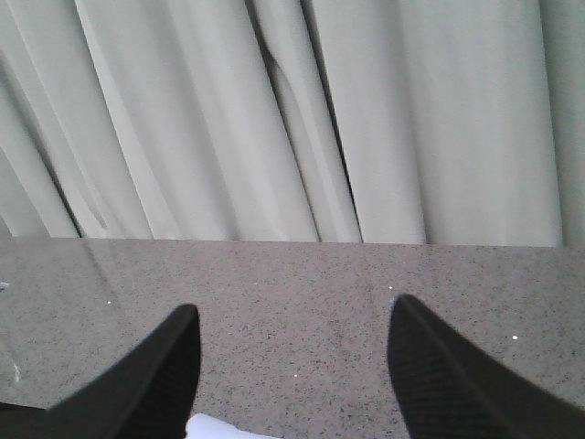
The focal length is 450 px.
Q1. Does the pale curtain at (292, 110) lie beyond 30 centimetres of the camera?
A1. yes

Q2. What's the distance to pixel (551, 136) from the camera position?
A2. 51.8 centimetres

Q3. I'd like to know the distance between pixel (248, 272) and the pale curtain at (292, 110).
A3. 25.4 centimetres

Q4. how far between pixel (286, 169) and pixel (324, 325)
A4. 26.0 centimetres

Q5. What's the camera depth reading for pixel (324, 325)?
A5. 53.4 centimetres

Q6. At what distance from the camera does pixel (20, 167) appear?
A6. 96.1 centimetres

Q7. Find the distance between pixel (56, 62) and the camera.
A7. 77.1 centimetres

